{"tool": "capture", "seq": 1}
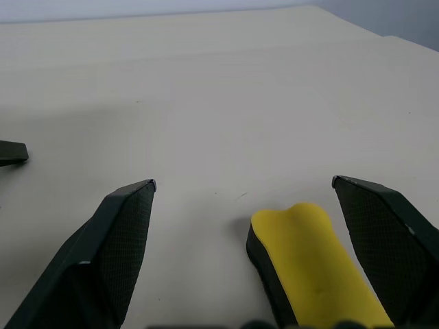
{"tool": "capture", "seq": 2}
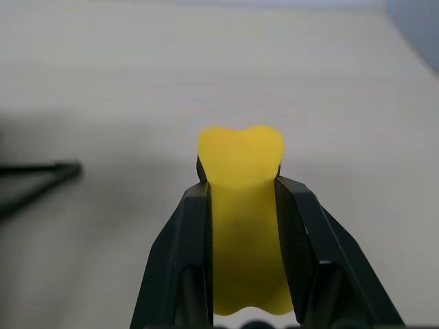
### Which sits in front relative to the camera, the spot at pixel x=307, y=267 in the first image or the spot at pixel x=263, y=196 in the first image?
spot at pixel x=307, y=267 in the first image

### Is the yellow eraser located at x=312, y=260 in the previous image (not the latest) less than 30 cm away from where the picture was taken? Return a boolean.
True

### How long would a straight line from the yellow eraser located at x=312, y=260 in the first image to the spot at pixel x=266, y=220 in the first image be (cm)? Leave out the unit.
2.7

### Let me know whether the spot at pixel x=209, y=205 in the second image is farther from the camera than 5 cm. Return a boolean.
True

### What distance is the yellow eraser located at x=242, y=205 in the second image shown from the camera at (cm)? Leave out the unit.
9.2

